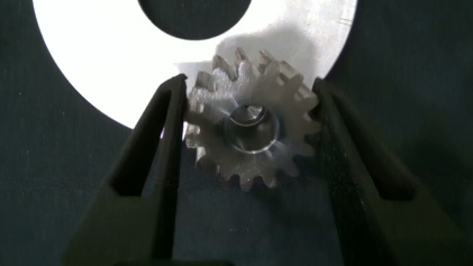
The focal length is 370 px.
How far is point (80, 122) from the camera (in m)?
0.16
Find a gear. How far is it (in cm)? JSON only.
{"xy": [252, 101], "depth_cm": 10.8}
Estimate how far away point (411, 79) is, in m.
0.17
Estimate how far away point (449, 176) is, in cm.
16.9
